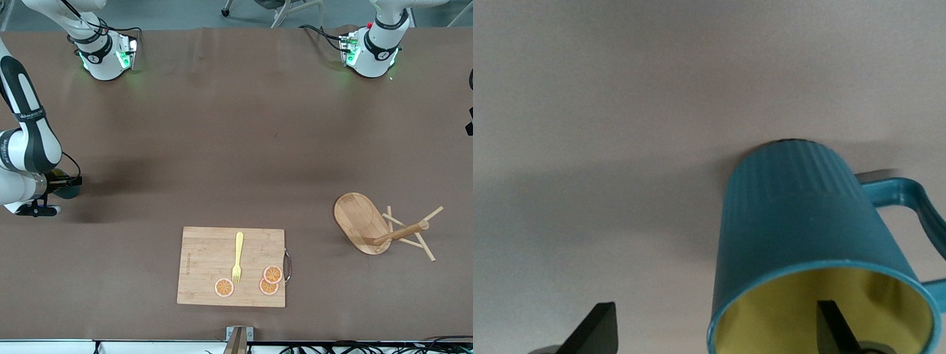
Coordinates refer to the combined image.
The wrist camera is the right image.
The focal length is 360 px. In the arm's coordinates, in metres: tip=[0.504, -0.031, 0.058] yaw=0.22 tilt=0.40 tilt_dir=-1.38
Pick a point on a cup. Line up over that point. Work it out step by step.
Cup: at (819, 275)
Where the gripper would land: (717, 309)
Offset right in the image ≈ 0.052 m
Offset up in the image ≈ -0.007 m, ignoring height (the point only appears above the landing spot because of the viewpoint)
Image right, in the arm's axes = (cos(yaw), sin(yaw)) = (cos(0.22), sin(0.22)) = (0.976, 0.218)
Image up, in the arm's axes = (-sin(yaw), cos(yaw)) = (-0.218, 0.976)
Move = offset right × image right + offset up × image up = 0.052 × (0.976, 0.218) + (-0.007) × (-0.218, 0.976) = (0.052, 0.005) m
Goal = tip + move = (0.504, -0.031) + (0.052, 0.005) = (0.556, -0.026) m
Distance to move = √(0.052² + 0.005²) = 0.052 m
Lined up before the move (within 0.02 m)? 0.052 ≥ 0.02, so no
